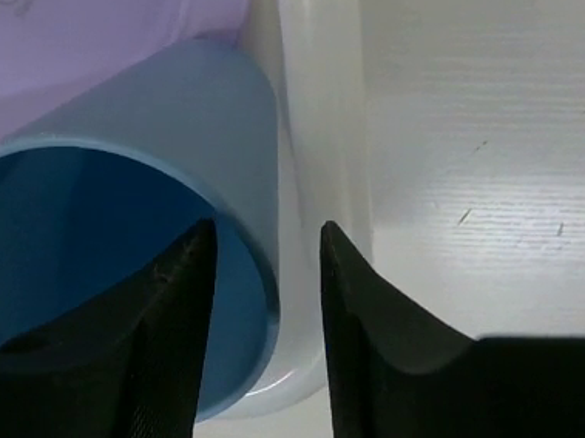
Quick one: point (357, 210) or point (303, 8), which is farther out from the camera? Answer: Point (357, 210)
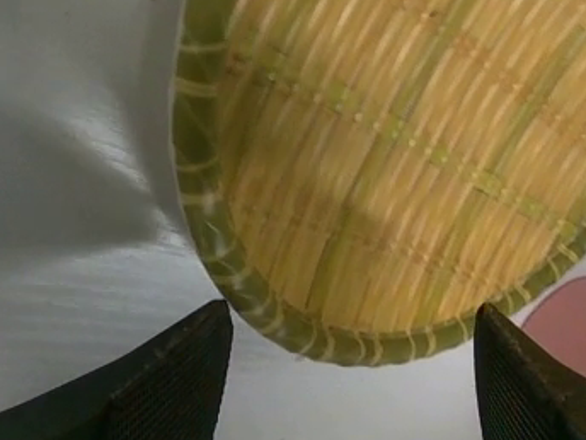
Quick one: point (174, 333) or point (154, 307), which is farther out from the camera? Answer: Point (154, 307)
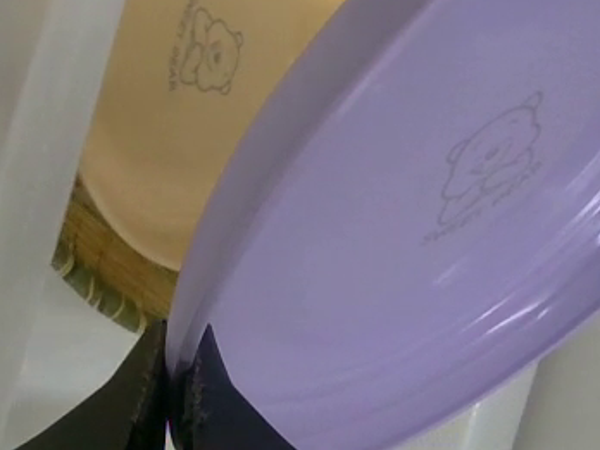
Quick one: point (288, 149) or point (166, 209), which is farther out from the camera? Answer: Point (166, 209)
